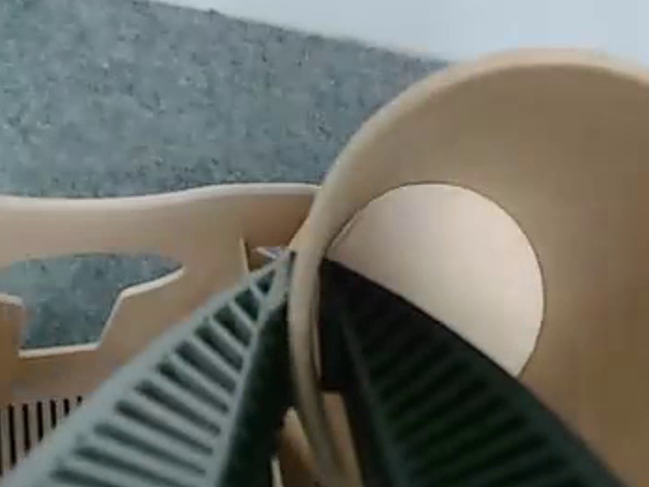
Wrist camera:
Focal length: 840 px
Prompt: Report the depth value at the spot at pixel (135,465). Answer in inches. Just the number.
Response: 3.6

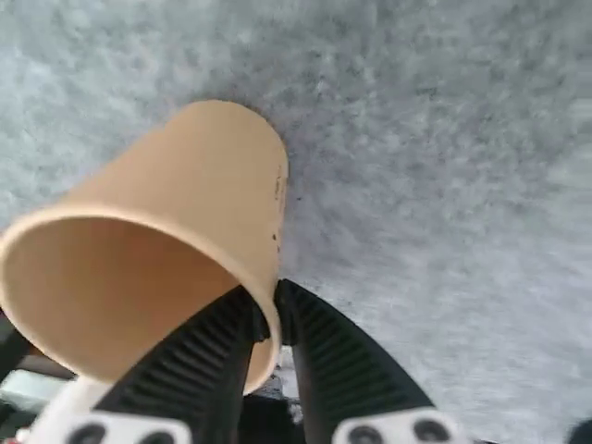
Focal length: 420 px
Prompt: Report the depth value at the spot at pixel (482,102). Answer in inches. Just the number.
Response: 5.8

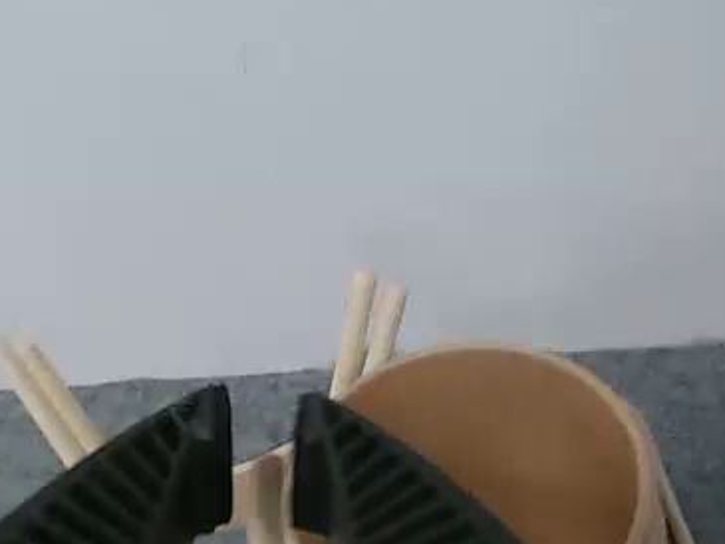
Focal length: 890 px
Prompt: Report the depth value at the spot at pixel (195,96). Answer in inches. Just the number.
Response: 15.9

